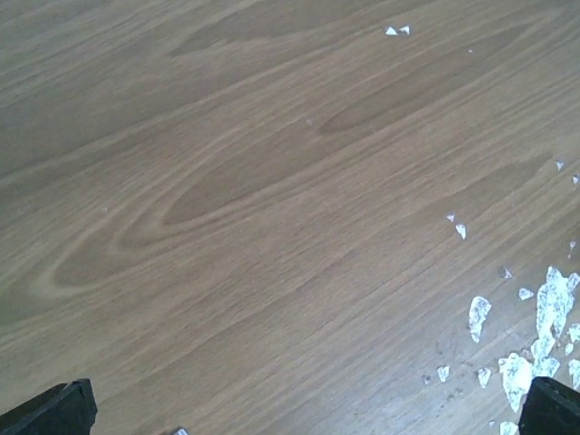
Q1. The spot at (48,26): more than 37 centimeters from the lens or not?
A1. no

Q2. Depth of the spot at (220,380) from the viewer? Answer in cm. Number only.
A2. 23.3

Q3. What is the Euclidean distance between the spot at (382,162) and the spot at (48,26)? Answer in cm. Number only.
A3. 18.5

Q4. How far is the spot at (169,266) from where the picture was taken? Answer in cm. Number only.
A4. 23.3

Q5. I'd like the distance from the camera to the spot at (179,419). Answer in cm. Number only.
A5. 22.7

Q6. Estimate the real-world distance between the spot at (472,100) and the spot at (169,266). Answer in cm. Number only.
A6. 20.4

